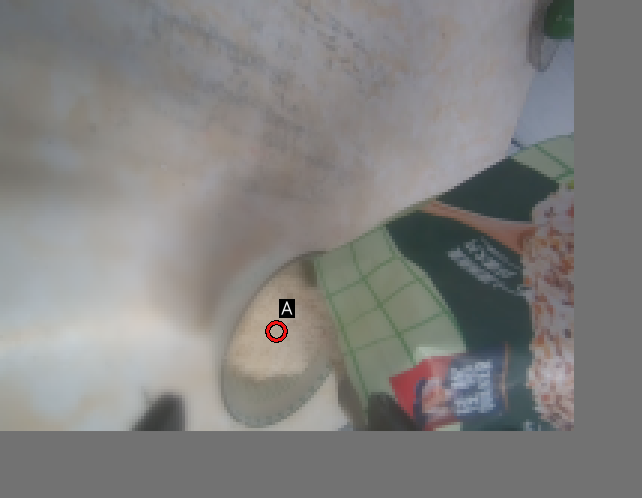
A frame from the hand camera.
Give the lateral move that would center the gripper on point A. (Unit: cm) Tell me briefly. It's 0.8 cm right.
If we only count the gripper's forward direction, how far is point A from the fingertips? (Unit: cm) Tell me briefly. Around 8.5 cm forward.
